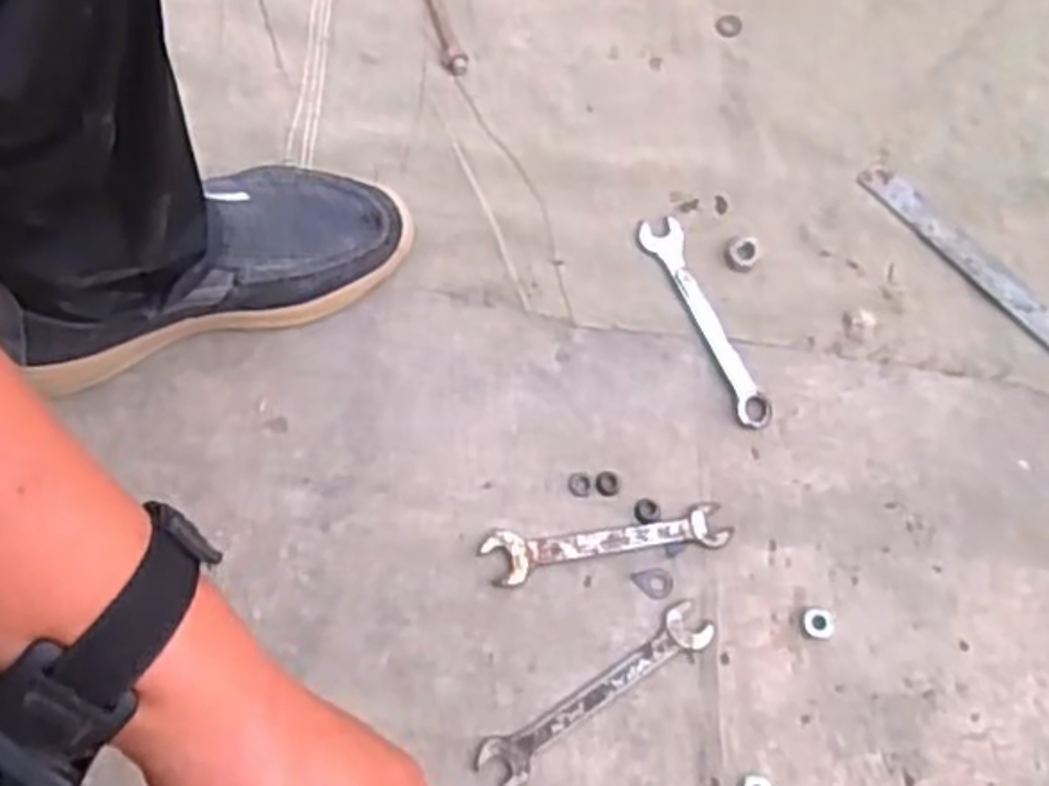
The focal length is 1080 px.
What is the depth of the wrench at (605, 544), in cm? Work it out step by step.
Edges: (479, 557), (717, 518)
Actual span parallel to the image plane ~ 14.7 cm
Span in pixels = sqrt((717 - 479)**2 + (557 - 518)**2) = 241 px
Distance from the camera = focal length * actual span / span in pixels = 1080 * 14.7 / 241 = 65.9 cm
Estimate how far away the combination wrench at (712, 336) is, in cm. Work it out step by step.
Edges: (651, 221), (756, 430)
Actual span parallel to the image plane ~ 15.1 cm
Span in pixels = sqrt((756 - 651)**2 + (430 - 221)**2) = 234 px
Distance from the camera = focal length * actual span / span in pixels = 1080 * 15.1 / 234 = 69.7 cm
